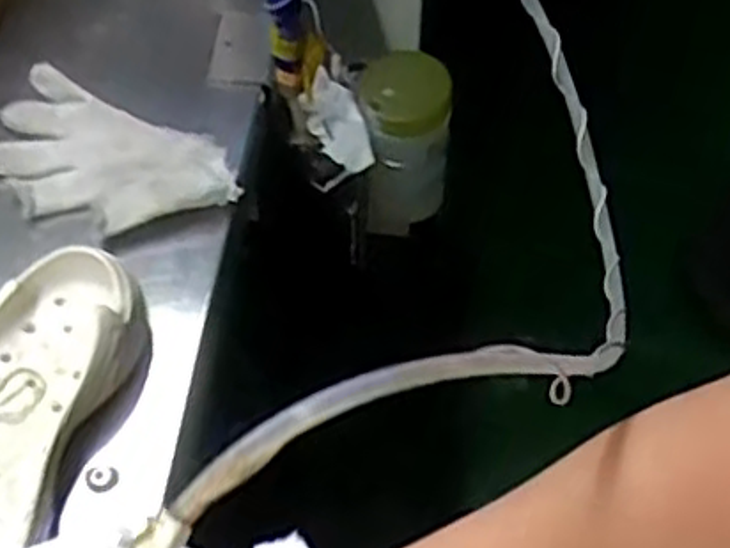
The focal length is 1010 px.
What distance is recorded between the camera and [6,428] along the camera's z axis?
0.560 meters

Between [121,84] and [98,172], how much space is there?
0.174 meters

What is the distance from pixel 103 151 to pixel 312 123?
0.179 m

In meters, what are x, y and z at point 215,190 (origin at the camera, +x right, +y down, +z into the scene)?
(-0.100, -0.056, 0.679)

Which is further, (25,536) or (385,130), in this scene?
(385,130)

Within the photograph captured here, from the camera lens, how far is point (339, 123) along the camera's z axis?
2.707 feet

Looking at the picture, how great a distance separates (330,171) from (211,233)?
17.3cm

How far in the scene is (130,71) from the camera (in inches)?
33.35

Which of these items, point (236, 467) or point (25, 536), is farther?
point (25, 536)

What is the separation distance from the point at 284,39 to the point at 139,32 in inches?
7.18

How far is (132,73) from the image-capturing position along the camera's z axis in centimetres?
84.7

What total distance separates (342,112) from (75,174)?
0.229 metres

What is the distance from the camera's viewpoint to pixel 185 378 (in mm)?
608

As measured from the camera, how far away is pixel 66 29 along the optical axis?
0.865 m

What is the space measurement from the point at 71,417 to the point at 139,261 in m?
0.137

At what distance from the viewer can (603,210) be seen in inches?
19.64

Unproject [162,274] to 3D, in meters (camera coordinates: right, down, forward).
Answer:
(-0.132, 0.000, 0.658)

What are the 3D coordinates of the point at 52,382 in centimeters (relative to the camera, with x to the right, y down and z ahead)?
(-17.9, 6.2, 58.0)

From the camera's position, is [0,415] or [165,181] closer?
[0,415]

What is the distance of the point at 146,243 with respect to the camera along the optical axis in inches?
26.48

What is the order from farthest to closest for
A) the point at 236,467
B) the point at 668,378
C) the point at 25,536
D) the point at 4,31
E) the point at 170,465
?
1. the point at 668,378
2. the point at 4,31
3. the point at 170,465
4. the point at 25,536
5. the point at 236,467

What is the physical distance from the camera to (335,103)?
824mm

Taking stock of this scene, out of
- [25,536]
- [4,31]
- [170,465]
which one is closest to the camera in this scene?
[25,536]
